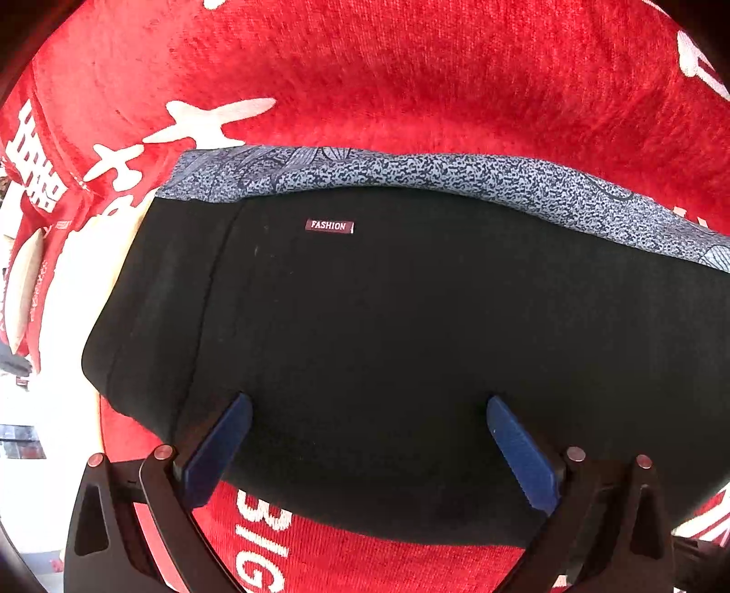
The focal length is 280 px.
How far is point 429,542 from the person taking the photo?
0.304 ft

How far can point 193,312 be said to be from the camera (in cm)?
14.1

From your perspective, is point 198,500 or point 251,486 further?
point 251,486

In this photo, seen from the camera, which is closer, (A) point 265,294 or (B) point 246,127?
(A) point 265,294

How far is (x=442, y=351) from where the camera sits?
11.8 centimetres

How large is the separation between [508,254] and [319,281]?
3.70 inches

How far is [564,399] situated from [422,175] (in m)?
0.130

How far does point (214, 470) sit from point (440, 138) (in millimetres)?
233

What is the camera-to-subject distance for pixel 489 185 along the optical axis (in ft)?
0.392

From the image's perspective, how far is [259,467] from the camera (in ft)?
0.378

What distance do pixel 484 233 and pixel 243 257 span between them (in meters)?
0.129

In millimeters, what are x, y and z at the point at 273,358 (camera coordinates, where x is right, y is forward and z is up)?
(-44, 127, -24)

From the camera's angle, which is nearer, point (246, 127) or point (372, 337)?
point (372, 337)

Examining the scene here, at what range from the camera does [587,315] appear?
0.111 meters

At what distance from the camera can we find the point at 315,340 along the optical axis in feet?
0.416

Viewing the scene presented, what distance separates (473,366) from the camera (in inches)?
4.51

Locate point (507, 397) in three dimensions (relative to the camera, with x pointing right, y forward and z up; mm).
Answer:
(62, 108, -39)

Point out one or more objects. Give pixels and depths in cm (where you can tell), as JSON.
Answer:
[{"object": "black pants", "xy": [388, 328], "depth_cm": 12.4}, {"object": "blue-grey patterned band", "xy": [410, 171]}]
